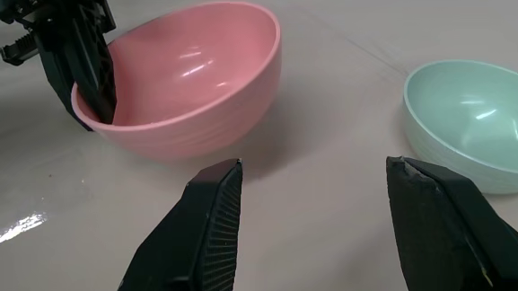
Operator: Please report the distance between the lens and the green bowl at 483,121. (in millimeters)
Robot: 315 millimeters.
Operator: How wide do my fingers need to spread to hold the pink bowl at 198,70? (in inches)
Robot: 4.7 inches.
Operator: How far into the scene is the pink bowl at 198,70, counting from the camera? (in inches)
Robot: 11.5 inches.
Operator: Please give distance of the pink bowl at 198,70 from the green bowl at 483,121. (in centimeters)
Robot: 25.3 centimeters.
